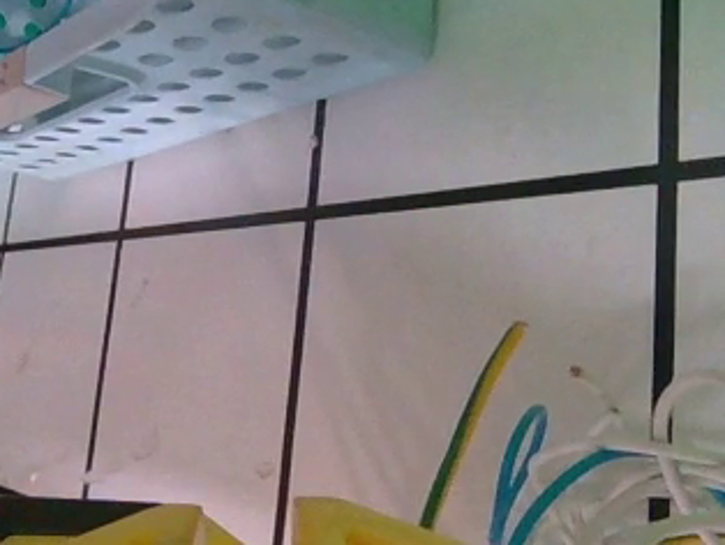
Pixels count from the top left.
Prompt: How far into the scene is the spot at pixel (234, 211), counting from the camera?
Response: Approximately 27.6 cm.

